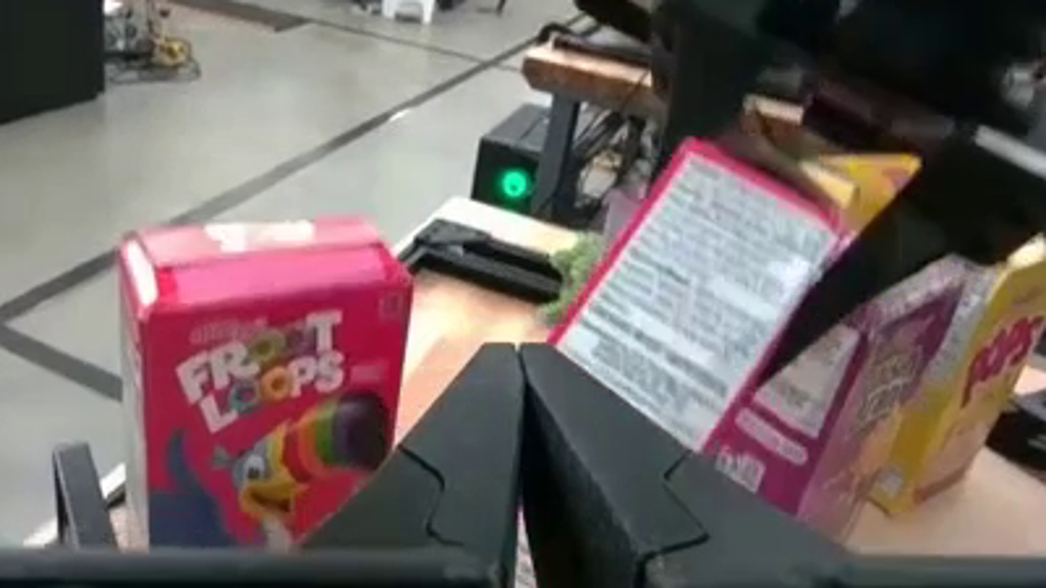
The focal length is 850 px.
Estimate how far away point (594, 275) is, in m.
0.210
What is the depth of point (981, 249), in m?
0.209
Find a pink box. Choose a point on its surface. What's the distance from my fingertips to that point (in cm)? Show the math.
Where the fingertips would meet: at (526, 385), depth ≈ 11.0 cm
Pink box: at (265, 388), depth ≈ 22.8 cm
Forward = object depth − fingertip depth = 22.8 − 11.0 = 11.8 cm
Right of the fingertips ≈ -5.9 cm
Down from the fingertips ≈ 2.1 cm
Distance = √(forward² + right² + down²) = √(11.8² + (-5.9)² + 2.1²) = 13.4 cm
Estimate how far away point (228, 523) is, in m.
0.243
